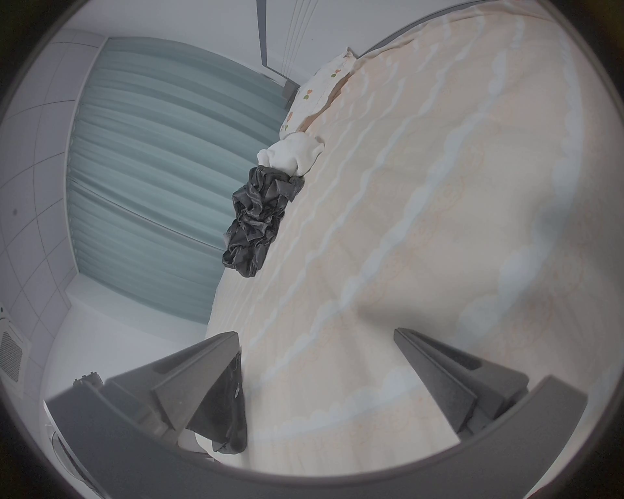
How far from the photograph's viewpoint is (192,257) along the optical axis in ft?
5.555

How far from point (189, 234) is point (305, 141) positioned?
1765 millimetres

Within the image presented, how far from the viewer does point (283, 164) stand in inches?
13.88

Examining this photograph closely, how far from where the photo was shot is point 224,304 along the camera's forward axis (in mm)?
795

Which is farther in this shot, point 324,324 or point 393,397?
point 324,324

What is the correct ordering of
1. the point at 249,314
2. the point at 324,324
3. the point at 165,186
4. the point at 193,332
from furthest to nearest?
the point at 193,332, the point at 165,186, the point at 249,314, the point at 324,324

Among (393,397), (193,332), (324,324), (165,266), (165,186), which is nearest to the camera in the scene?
(393,397)

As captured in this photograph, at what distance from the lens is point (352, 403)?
0.089 metres

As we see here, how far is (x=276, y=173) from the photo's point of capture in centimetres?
35.5

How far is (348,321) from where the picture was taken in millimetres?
126

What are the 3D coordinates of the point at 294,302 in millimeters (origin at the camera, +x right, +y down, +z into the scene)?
(-22, 67, 208)

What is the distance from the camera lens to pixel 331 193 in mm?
227

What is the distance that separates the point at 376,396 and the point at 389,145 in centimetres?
22.0

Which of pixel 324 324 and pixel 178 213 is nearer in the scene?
pixel 324 324

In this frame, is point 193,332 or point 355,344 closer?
point 355,344

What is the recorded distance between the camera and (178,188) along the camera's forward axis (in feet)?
4.202

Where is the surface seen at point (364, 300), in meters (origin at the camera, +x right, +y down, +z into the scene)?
(0.040, 0.037, 0.120)

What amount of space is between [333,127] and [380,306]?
40.0cm

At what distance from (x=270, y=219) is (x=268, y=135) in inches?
51.38

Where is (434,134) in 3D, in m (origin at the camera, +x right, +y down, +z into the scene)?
(0.104, -0.098, 0.106)

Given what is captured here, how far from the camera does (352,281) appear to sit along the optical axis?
13.8 centimetres

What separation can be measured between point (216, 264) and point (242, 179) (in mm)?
1042

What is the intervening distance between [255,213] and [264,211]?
21 millimetres
